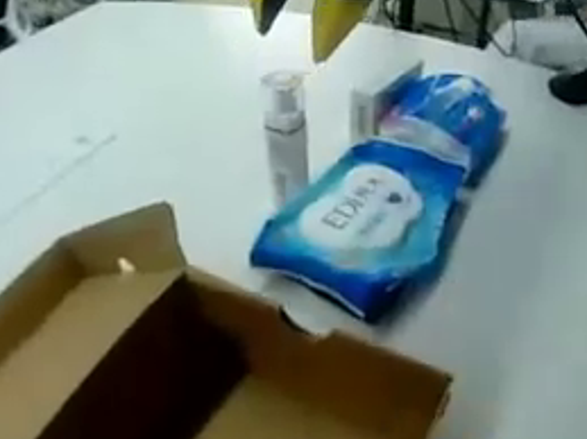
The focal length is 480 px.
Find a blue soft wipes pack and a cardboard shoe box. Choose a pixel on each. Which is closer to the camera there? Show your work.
Blue soft wipes pack: at (359, 234), depth ≈ 34.8 cm
Cardboard shoe box: at (116, 363), depth ≈ 23.0 cm
Compare the depths: 23.0 < 34.8
Answer: cardboard shoe box
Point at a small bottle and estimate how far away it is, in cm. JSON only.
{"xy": [284, 84], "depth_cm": 34.8}
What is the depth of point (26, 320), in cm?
32.3
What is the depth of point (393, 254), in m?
0.34
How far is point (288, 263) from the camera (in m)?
0.33
